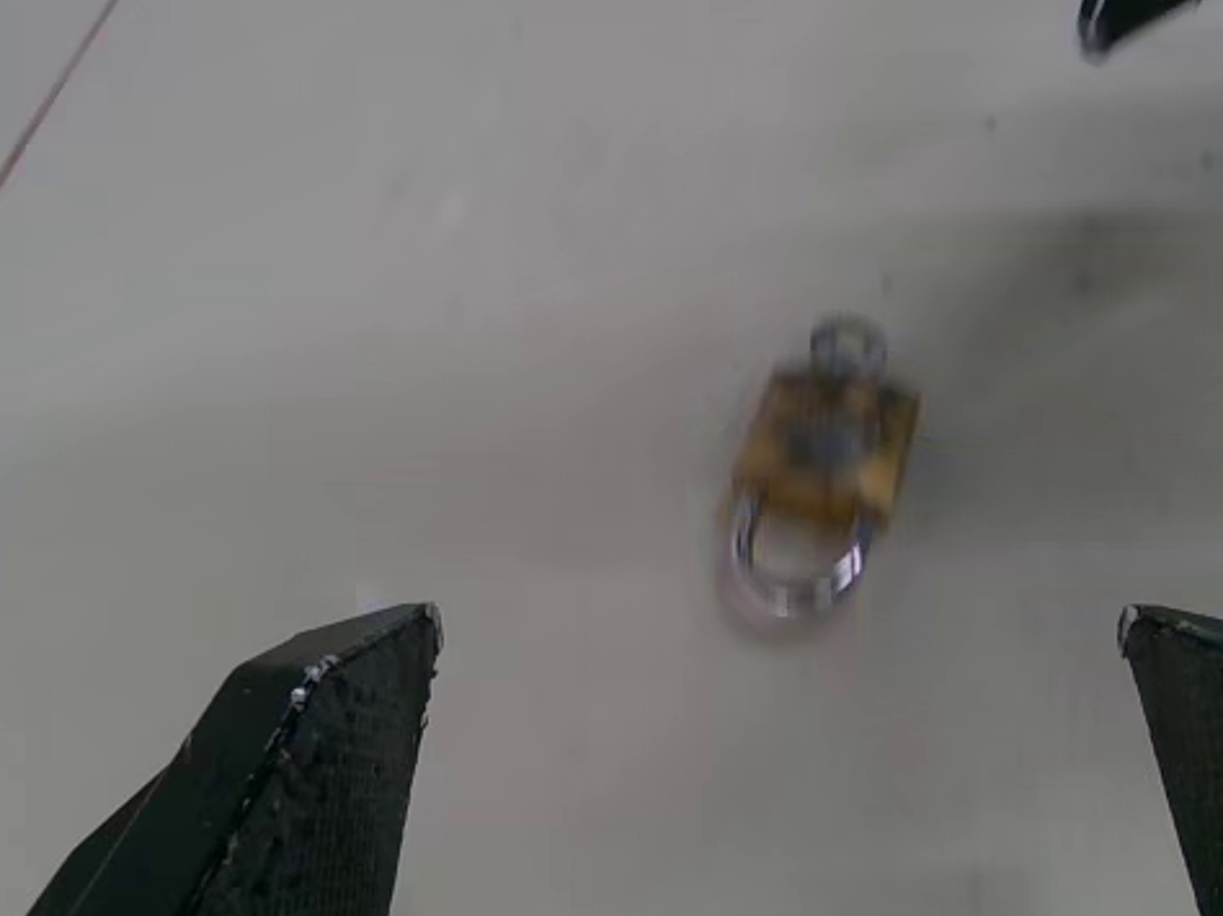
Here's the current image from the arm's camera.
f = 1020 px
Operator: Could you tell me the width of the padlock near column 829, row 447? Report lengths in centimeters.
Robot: about 2.3 centimeters
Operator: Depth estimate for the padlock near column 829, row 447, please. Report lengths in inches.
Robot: about 5.6 inches
